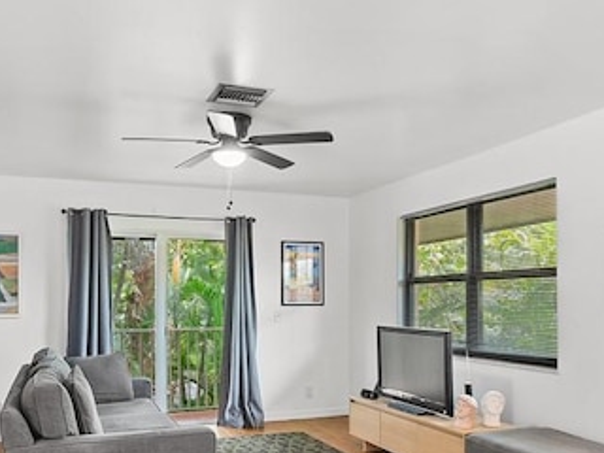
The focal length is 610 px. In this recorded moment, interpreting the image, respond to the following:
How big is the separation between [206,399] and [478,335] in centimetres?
290

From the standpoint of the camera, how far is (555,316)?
13.6 feet

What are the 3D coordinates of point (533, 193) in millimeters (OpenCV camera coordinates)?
(1644, -218, 4507)

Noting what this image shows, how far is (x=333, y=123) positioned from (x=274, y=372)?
3150 mm

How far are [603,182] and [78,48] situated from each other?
10.0ft

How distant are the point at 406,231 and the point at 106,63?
3596 mm

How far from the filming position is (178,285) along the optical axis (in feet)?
19.9

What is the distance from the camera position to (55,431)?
270 centimetres

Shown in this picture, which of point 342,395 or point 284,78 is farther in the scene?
point 342,395

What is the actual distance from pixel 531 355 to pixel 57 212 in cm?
420

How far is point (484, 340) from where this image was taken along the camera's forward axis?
189 inches

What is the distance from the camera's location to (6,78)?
10.3 ft

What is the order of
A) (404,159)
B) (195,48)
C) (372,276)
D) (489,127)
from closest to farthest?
(195,48)
(489,127)
(404,159)
(372,276)

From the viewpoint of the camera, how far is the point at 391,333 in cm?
500

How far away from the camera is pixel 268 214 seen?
6415 millimetres

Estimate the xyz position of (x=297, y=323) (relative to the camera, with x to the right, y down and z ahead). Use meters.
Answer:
(-0.06, 1.06, 6.44)

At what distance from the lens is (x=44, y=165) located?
16.5 feet

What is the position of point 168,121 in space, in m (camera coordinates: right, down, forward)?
(-0.86, -0.66, 3.93)

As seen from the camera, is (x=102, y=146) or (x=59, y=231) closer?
(x=102, y=146)

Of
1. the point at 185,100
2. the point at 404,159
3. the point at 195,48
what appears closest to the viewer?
the point at 195,48

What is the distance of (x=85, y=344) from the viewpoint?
522 centimetres

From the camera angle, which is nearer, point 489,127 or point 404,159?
point 489,127

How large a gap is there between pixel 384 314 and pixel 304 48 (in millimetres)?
3619
